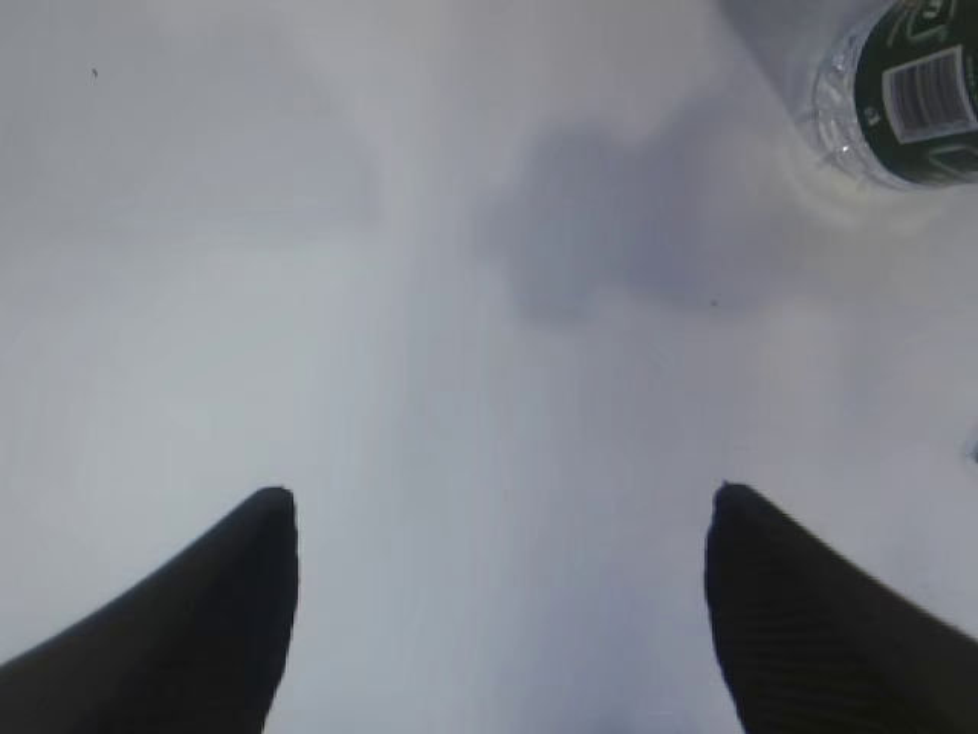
how far the bottle at pixel x=894, y=98 from gripper fingers
Report lengths in centimeters. Leave out the unit.
=> 17.0
